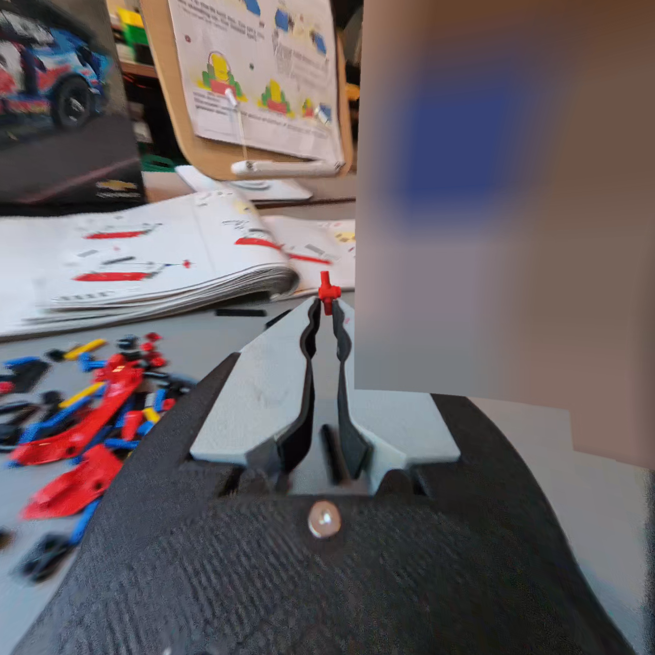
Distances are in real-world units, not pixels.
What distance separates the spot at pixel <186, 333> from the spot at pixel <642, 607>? Approx. 37.0 centimeters
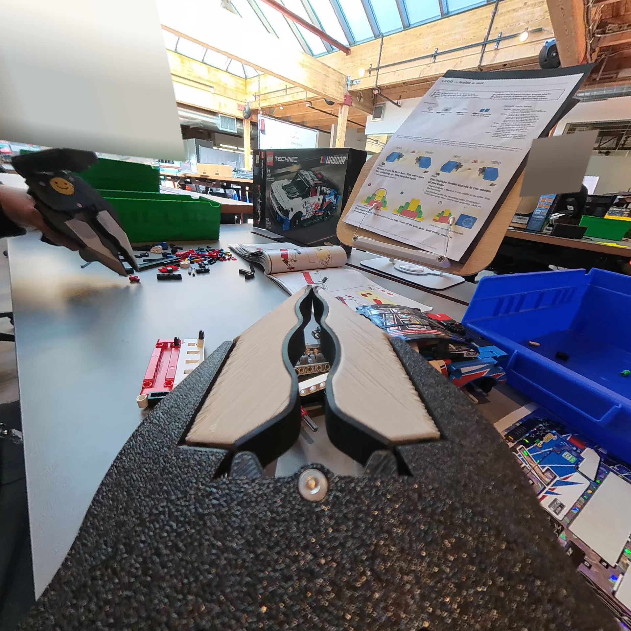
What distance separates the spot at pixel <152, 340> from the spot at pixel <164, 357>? Approx. 4.6 centimeters
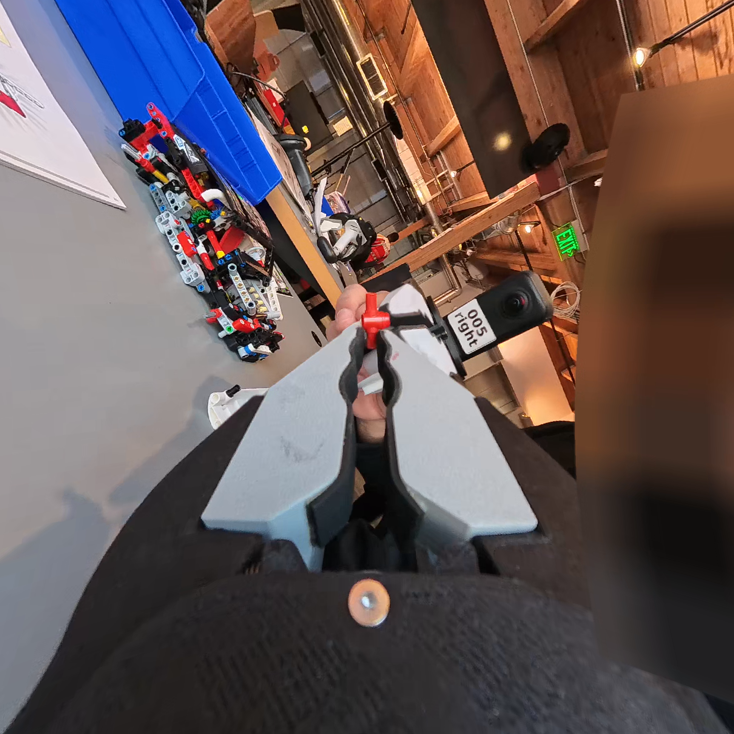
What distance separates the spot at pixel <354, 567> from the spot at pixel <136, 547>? Approx. 27.2 centimeters
